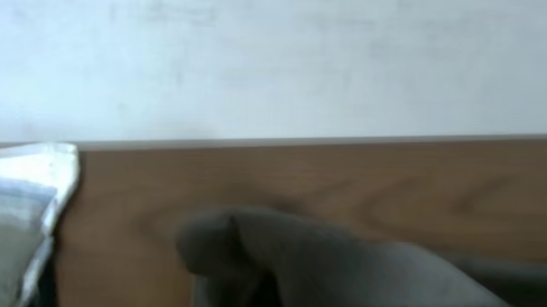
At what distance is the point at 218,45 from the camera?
324 millimetres

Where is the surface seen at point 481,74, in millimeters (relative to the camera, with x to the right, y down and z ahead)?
(221, -84, 373)

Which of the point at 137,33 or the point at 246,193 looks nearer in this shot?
the point at 137,33

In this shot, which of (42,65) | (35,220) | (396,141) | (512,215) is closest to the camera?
(35,220)

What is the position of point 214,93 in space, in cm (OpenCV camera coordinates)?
(-5.7, -5.8, 36.0)

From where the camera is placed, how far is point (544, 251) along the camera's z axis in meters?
0.33

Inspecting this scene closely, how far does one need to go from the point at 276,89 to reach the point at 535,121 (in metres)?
0.34

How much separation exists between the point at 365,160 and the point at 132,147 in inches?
9.82

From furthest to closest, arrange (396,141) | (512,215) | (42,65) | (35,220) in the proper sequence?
1. (396,141)
2. (512,215)
3. (42,65)
4. (35,220)

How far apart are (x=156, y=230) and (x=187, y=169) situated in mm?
73

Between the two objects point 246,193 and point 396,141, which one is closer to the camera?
point 246,193

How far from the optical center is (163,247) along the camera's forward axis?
309 mm

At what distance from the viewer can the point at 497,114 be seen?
42.0 centimetres

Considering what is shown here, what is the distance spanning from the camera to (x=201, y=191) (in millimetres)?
354

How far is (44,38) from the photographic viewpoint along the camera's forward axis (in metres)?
0.31

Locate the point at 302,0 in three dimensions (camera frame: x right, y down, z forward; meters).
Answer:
(0.024, -0.127, 0.302)

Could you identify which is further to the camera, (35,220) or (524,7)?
(524,7)

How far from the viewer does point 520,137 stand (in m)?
0.45

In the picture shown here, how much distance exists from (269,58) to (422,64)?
6.07 inches

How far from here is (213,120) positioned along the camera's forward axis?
383 mm

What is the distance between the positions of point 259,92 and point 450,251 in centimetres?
23.6

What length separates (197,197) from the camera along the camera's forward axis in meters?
0.35

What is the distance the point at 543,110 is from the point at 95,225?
505 mm
